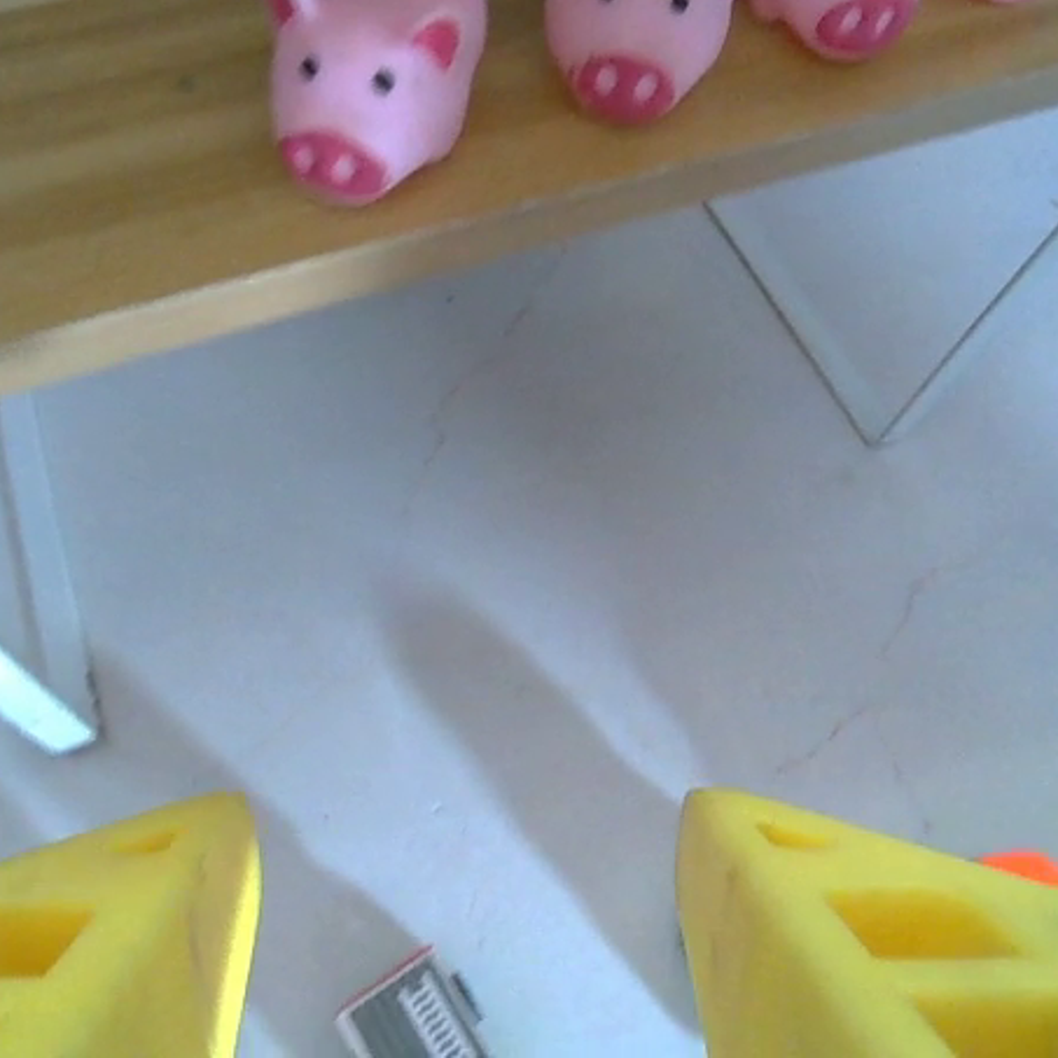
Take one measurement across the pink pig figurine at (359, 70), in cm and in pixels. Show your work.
Physical size ≈ 3.2 cm
Edge pixels: (271, 80), (480, 57)
Apparent size = √((480 − 271)² + (80 − 57)²) = 210 px
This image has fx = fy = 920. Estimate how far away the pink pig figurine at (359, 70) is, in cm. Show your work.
Depth = focal length × physical size ÷ apparent size = 920 × 3.2 ÷ 210 = 14.0 cm
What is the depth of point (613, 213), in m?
0.161
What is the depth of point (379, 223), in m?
0.147
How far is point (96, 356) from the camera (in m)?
0.142
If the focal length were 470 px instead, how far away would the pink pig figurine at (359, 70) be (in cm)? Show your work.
Depth = focal length × physical size ÷ apparent size = 470 × 3.2 ÷ 210 = 7.2 cm
